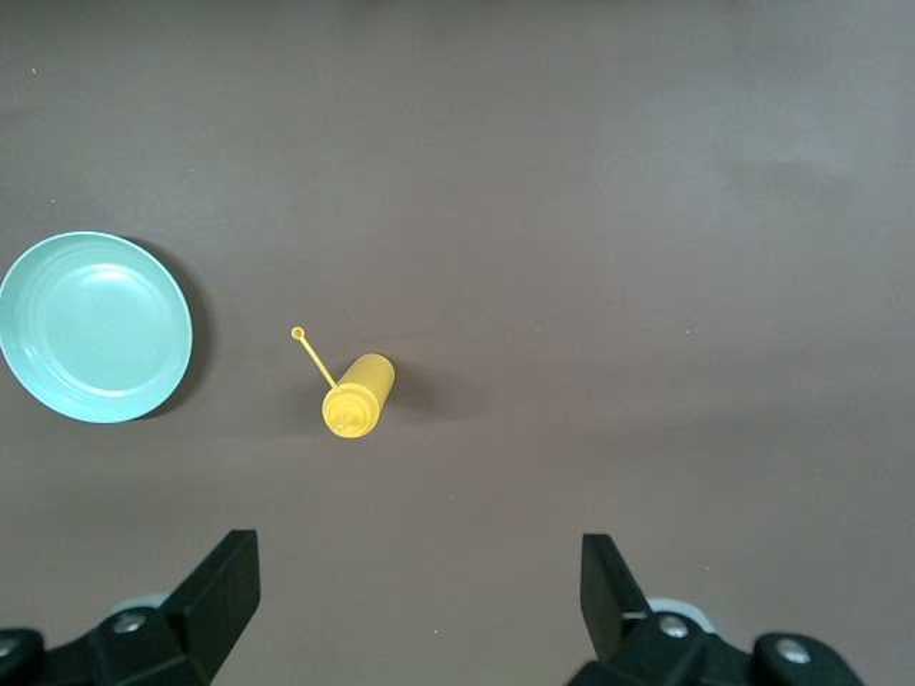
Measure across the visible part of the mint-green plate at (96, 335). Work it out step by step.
Actual size ~ 19.7 cm
Edges: (96, 233), (96, 422)
Size in pixels = 422 - 233 = 189 px
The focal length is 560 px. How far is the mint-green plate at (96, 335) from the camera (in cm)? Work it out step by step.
Depth = focal length * actual size / size in pixels = 560 * 19.7 / 189 = 58.4 cm
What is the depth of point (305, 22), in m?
0.541
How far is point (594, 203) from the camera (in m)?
0.573
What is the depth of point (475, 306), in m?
0.588
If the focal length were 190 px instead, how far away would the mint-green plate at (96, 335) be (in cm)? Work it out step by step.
Depth = focal length * actual size / size in pixels = 190 * 19.7 / 189 = 19.8 cm
